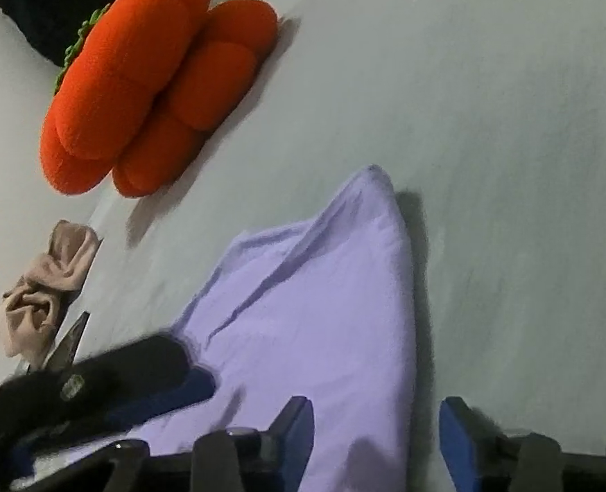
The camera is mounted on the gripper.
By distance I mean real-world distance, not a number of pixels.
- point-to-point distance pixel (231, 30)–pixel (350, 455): 25.5in.
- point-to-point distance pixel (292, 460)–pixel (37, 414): 3.1in.
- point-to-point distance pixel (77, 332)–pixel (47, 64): 96.2in.
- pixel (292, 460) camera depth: 3.9in.
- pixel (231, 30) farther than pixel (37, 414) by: 21.7in.
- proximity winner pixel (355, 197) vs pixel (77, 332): Pixel (355, 197).
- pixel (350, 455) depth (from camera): 6.4in.
